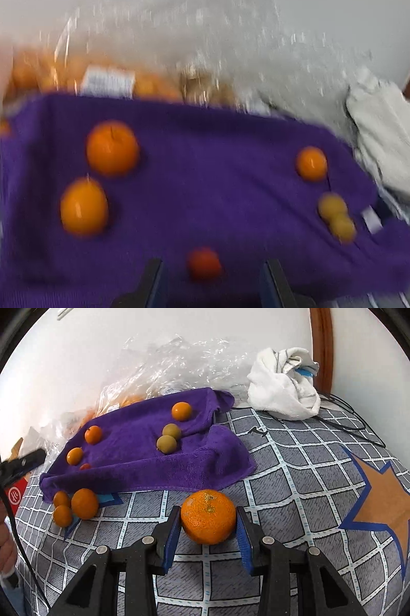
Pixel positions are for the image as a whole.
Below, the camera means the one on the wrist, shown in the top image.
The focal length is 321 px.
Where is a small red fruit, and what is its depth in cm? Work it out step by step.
Pixel: (203, 263)
Edges: (189, 270), (218, 258)
Size in pixels = sqrt((218 - 189)^2 + (270 - 258)^2) = 31 px
Physical size ≈ 2.0 cm
Depth = focal length * physical size / size in pixels = 321 * 2.0 / 31 = 20.7 cm
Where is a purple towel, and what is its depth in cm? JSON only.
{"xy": [218, 180], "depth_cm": 29.0}
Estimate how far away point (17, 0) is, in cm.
29.6
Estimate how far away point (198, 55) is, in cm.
38.7
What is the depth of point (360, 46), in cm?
51.3
